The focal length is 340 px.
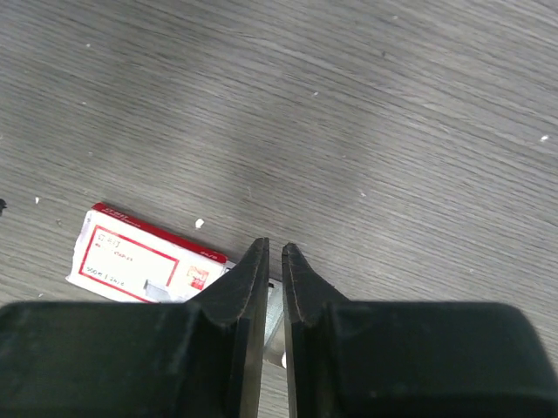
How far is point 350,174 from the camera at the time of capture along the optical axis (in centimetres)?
16.6

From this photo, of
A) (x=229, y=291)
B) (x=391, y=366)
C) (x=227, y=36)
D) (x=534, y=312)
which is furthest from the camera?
(x=534, y=312)

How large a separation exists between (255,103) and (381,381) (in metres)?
0.147

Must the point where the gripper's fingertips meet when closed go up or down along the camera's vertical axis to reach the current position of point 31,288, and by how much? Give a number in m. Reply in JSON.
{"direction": "down", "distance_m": 0.023}

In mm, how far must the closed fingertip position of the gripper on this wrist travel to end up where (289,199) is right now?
30

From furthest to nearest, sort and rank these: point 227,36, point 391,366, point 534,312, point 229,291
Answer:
point 534,312
point 227,36
point 229,291
point 391,366

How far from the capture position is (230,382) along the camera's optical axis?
6.3 cm

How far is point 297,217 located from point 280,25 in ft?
0.293

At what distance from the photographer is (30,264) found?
0.172 metres

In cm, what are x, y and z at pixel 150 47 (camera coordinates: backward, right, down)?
(-15.5, -6.0, -7.4)

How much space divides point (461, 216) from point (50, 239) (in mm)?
207

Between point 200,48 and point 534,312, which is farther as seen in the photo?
point 534,312

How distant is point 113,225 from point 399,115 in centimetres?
14.4

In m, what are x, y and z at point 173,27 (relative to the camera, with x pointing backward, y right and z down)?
(-0.154, -0.049, -0.082)

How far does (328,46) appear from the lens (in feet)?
0.511

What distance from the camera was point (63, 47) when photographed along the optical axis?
0.508 ft

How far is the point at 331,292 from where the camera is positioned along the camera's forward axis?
0.295ft

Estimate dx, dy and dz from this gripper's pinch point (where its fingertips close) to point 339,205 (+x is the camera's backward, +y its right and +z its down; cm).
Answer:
(-1.9, 3.2, -1.9)

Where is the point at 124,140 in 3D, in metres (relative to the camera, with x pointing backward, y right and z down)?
(-0.162, -0.075, -0.033)

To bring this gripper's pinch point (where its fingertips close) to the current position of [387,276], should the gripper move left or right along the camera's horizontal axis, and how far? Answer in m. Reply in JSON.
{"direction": "right", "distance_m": 0.058}

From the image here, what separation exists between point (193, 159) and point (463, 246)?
14.2 centimetres

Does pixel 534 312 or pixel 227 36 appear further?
pixel 534 312

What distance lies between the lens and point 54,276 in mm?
174

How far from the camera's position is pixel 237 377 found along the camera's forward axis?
66 mm

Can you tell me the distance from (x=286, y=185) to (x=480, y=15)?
118mm

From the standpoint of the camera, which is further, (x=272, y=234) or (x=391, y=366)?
(x=272, y=234)

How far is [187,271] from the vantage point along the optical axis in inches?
6.37
